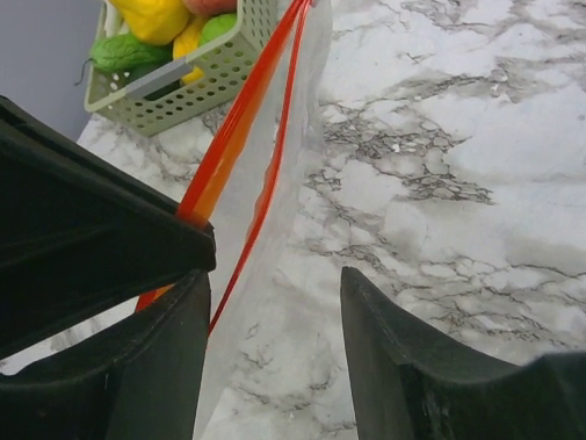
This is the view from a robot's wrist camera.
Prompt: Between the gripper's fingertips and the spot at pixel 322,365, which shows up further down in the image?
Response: the spot at pixel 322,365

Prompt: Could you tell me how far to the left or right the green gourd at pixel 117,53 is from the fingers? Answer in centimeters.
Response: left 18.3 cm

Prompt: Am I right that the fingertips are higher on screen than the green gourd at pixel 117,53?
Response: no

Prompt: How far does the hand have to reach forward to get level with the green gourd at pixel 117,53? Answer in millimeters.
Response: 382 mm

